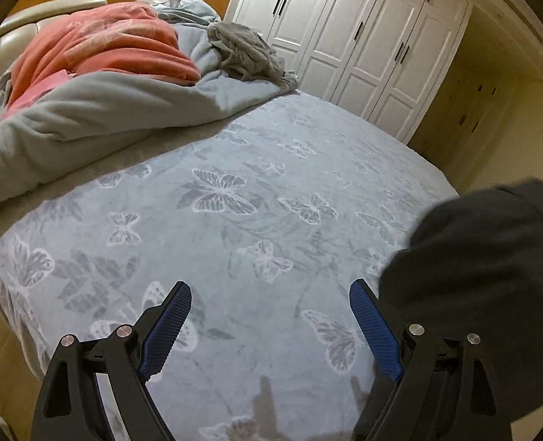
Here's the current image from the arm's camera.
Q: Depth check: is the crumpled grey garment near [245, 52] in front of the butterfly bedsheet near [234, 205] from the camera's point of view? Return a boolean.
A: False
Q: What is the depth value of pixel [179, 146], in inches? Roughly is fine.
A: 18 in
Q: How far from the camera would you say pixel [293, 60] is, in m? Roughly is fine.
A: 1.81 m
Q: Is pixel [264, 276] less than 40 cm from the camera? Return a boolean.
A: True
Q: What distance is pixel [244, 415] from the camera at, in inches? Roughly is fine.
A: 6 in
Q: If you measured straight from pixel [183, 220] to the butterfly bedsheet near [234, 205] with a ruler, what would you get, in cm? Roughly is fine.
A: 10 cm
